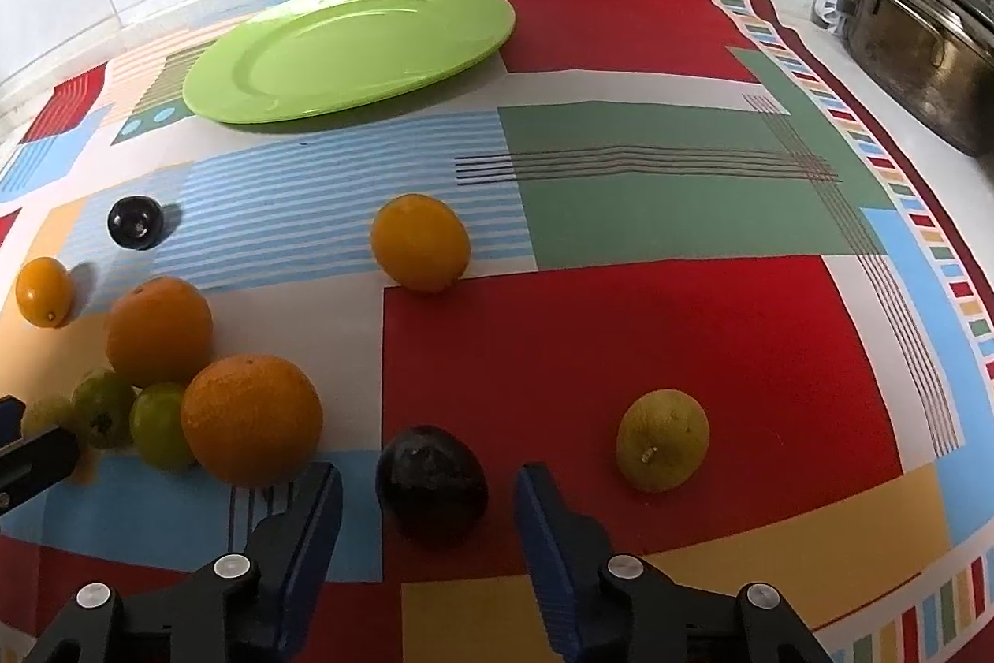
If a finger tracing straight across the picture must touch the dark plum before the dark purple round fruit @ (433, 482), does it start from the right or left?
left

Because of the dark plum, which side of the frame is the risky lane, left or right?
left

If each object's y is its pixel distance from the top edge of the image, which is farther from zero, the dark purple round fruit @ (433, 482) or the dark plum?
the dark purple round fruit

